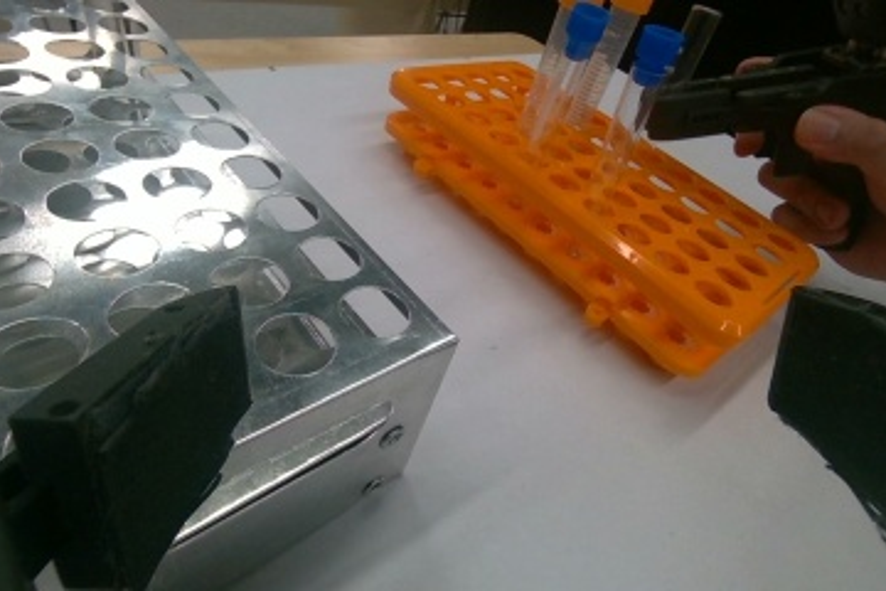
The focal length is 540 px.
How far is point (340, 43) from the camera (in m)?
0.52
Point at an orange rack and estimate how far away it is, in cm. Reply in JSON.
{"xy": [682, 267], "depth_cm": 24.9}
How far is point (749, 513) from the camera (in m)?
0.21
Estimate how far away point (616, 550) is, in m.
0.19
